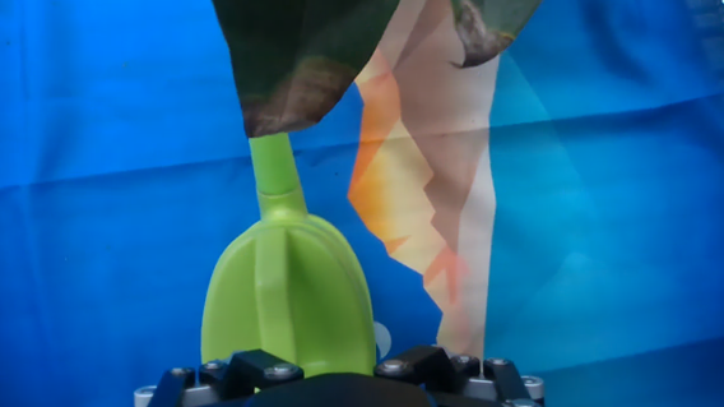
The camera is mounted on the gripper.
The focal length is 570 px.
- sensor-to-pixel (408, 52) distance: 52cm.
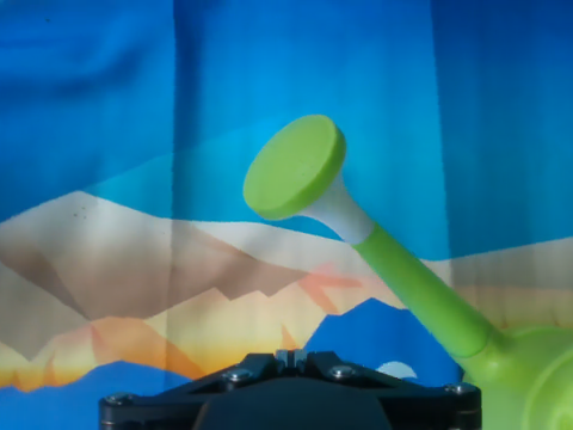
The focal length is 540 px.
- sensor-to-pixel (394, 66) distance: 45cm.
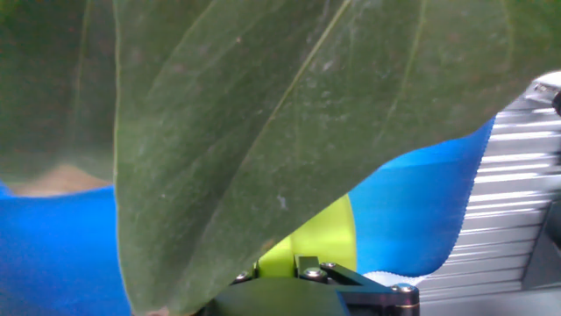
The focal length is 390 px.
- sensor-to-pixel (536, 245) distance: 75cm.
